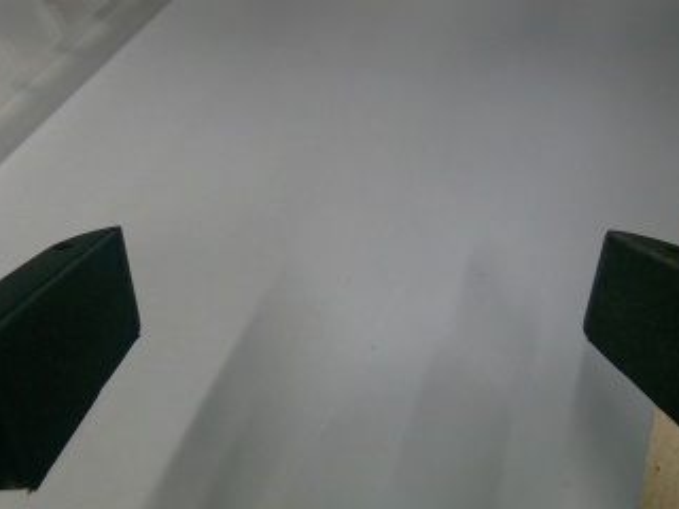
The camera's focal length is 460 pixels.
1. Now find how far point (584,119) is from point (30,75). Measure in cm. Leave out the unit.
22
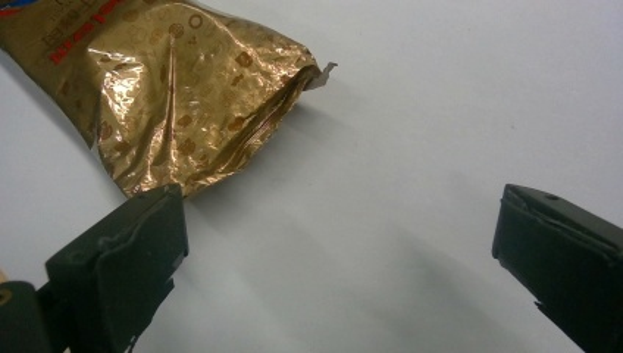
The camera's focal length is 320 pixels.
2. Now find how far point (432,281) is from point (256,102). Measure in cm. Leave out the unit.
9
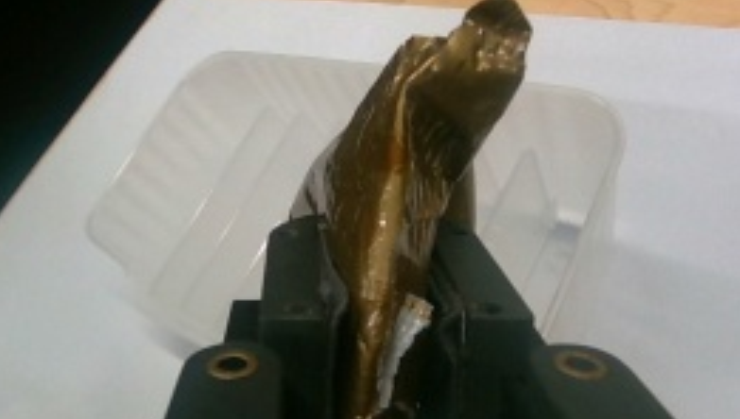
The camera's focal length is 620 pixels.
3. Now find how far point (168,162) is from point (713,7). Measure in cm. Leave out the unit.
32
